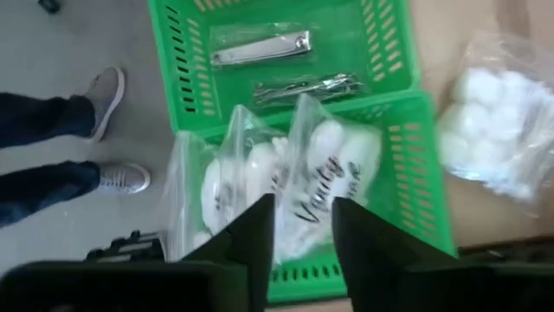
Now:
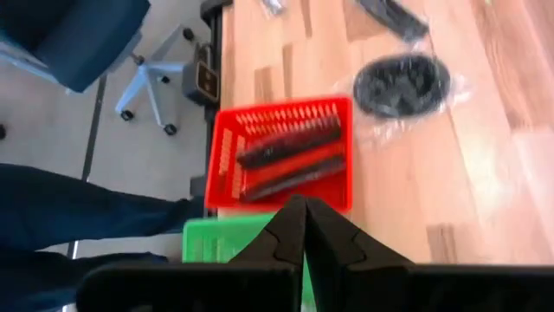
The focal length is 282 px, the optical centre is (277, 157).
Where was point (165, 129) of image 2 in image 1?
[43, 1]
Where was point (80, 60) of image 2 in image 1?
out of view
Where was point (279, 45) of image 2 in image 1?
out of view
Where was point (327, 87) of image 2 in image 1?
out of view
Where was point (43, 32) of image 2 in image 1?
out of view
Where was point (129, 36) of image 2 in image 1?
out of view
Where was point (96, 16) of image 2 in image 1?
out of view
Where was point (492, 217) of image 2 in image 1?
out of view
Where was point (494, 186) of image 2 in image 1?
out of view
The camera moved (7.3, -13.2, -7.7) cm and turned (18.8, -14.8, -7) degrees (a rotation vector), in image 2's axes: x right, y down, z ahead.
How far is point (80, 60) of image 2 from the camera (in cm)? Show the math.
Same point in image 1: out of view, so can't triangulate
Depth by eye ~ 112.6 cm
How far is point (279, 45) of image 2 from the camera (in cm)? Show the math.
Same point in image 1: out of view, so can't triangulate
Depth by eye ~ 39.1 cm
